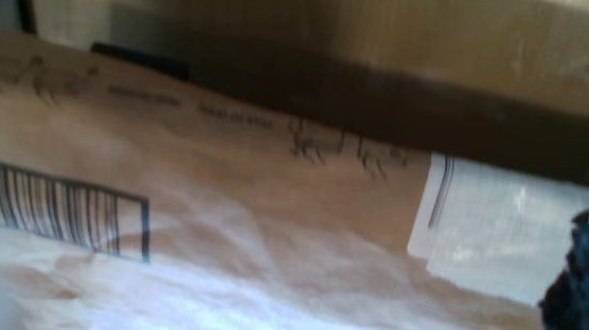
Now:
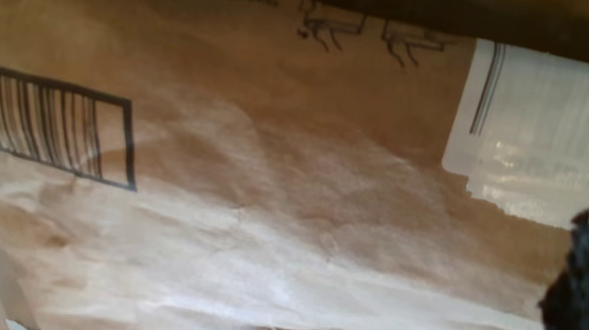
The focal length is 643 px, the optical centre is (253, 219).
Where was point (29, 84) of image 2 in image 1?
[57, 183]
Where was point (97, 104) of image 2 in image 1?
[119, 200]
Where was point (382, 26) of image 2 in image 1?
[357, 146]
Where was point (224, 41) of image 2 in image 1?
[228, 155]
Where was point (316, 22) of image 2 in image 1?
[304, 142]
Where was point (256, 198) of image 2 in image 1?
[255, 271]
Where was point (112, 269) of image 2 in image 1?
[118, 316]
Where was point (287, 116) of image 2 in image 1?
[282, 213]
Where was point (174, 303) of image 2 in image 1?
out of view
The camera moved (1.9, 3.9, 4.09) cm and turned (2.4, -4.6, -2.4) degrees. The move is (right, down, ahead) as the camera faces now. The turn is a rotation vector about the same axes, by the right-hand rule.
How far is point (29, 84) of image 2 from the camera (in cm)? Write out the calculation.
In image 1: (57, 183)
Lens distortion: small
With the camera's turn undone = (57, 183) rotated by (-2.4, 4.6, 2.4) degrees = (114, 204)
Parallax in y = 204 - 84 = 120 px
Pixels from centre = 204 - 219 = -15 px
Depth = (focal length * move down - pixels from centre * move ahead) / parallax = (643 * 3.9 - (-15) * 4.09) / 120 = (2507.7 - (-61.35)) / 120 = 2569.05 / 120 = 21.4 cm
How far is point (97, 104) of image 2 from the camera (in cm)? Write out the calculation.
In image 1: (119, 200)
Lens distortion: small
With the camera's turn undone = (119, 200) rotated by (-2.4, 4.6, 2.4) degrees = (172, 223)
Parallax in y = 223 - 104 = 119 px
Pixels from centre = 223 - 219 = 4 px
Depth = (focal length * move down - pixels from centre * move ahead) / parallax = (643 * 3.9 - 4 * 4.09) / 119 = (2507.7 - 16.36) / 119 = 2491.34 / 119 = 20.9 cm
